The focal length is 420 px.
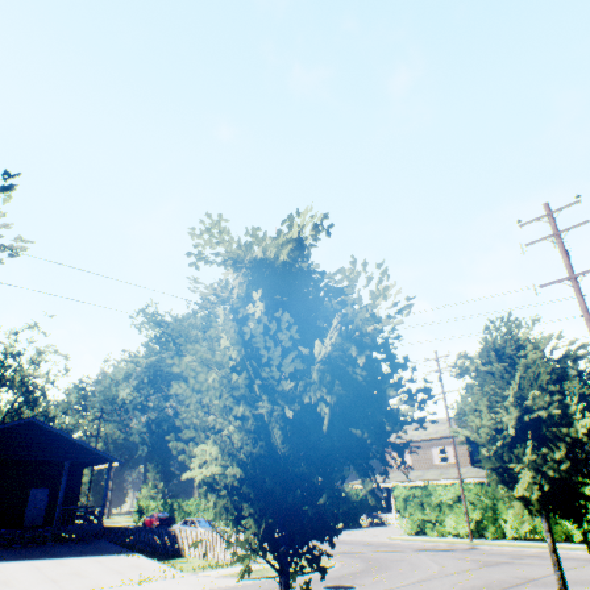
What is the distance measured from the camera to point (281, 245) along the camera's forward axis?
23.6ft

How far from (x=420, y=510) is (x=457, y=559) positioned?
11.2 meters

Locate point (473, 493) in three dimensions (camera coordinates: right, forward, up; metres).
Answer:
(11.59, 27.85, -13.04)

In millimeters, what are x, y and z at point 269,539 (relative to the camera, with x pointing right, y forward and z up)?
(-336, 5352, -3122)

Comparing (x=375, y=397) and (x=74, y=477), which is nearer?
(x=375, y=397)

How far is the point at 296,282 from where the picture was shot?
7218 millimetres

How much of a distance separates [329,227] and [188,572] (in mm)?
17587

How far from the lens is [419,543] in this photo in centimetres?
2619

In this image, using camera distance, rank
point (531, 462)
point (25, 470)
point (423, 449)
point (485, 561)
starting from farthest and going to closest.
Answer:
point (423, 449) > point (25, 470) > point (485, 561) > point (531, 462)

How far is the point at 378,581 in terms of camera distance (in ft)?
49.3

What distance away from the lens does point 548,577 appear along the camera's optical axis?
49.0 ft

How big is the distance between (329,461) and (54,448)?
24756mm

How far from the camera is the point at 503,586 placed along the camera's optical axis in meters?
13.7

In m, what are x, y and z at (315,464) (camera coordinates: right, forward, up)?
(0.25, 5.40, -2.18)

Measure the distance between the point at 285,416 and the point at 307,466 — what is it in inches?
26.4

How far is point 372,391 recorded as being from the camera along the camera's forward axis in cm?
597

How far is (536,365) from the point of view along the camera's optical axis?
1166cm

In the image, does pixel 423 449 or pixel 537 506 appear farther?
pixel 423 449

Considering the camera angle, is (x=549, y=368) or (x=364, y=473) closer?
(x=364, y=473)

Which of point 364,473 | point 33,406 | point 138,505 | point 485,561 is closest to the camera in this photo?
point 364,473

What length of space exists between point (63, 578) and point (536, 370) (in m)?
18.3

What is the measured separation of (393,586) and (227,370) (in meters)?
12.7

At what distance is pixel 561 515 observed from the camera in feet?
35.4
